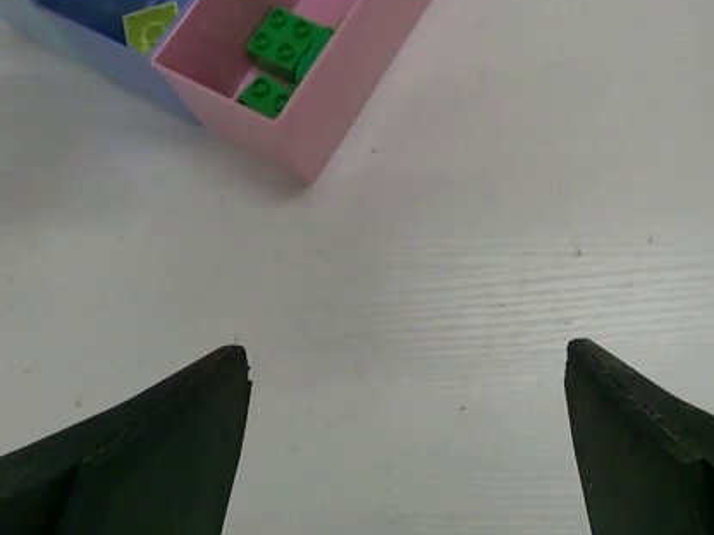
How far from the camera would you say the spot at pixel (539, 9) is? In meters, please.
I'd estimate 0.386 m.

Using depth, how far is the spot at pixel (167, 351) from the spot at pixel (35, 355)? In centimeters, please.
approx 7.3 cm

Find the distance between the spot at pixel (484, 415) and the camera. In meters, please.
The spot at pixel (484, 415) sits about 0.329 m away.

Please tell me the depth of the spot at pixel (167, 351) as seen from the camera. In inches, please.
14.4 in, roughly.

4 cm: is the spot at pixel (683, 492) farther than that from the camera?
Yes

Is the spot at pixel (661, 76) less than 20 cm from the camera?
No

